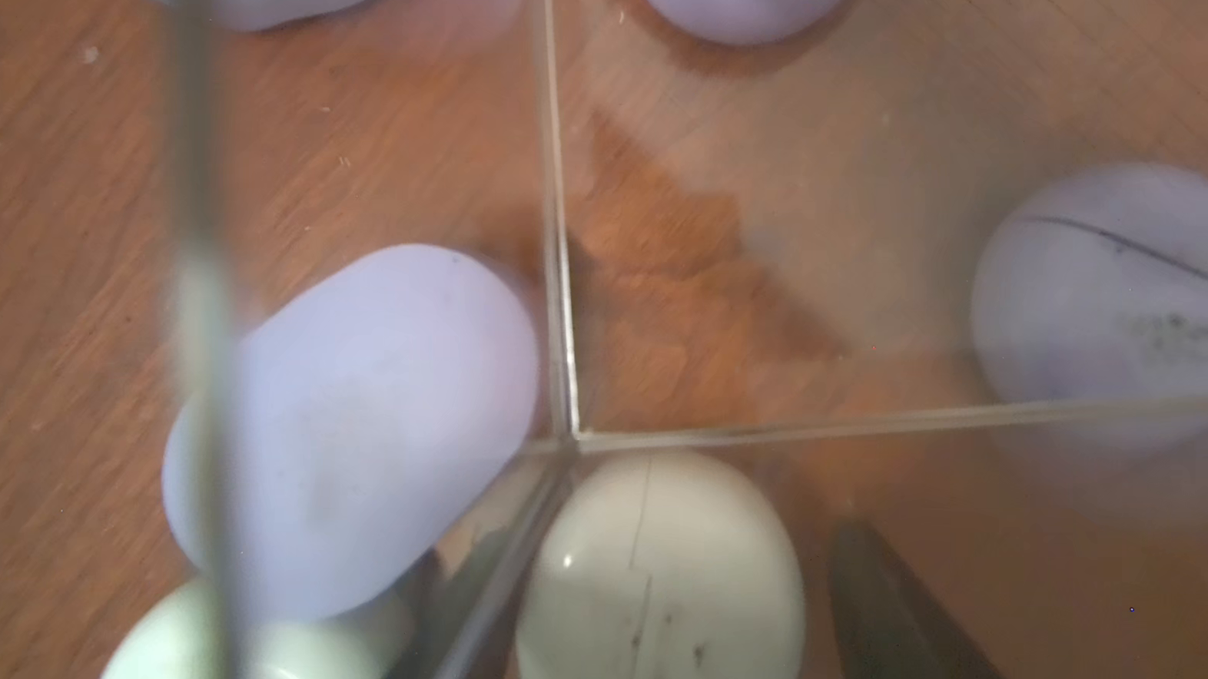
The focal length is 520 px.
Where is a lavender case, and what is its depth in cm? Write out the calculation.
Position in the image: (1132, 305)
Opposite edges: (1129, 164), (1137, 399)
Span in the image = sqrt((1137 - 1129)**2 + (399 - 164)**2) = 235 px
True span ~ 3.8 cm
Distance = focal length * true span / span in the image = 520 * 3.8 / 235 = 8.4 cm
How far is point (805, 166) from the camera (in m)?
0.103
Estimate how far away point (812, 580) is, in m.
0.100
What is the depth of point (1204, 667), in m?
0.102
